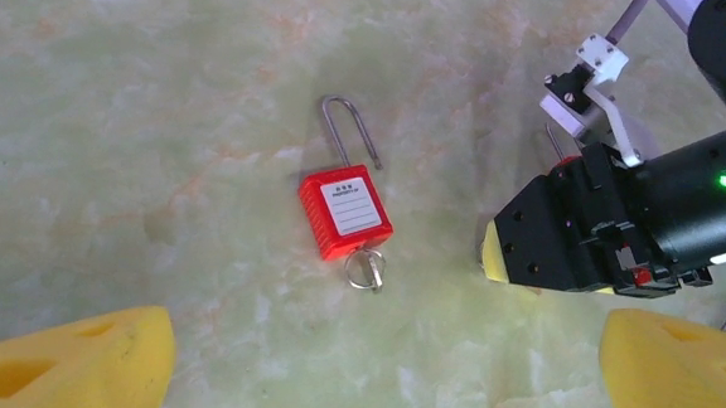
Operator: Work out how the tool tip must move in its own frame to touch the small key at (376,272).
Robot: 0.2 inches to the left, then 4.5 inches down, then 5.0 inches forward.
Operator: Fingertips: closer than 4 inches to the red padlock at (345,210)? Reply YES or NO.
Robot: NO.
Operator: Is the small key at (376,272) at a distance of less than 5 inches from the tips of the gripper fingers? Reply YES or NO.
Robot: NO.
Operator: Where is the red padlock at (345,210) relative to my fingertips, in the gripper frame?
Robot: 0.9 inches to the left, then 3.6 inches down, then 5.9 inches forward.
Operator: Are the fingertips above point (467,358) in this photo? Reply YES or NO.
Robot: YES.
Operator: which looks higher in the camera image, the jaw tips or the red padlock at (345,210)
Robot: The red padlock at (345,210).
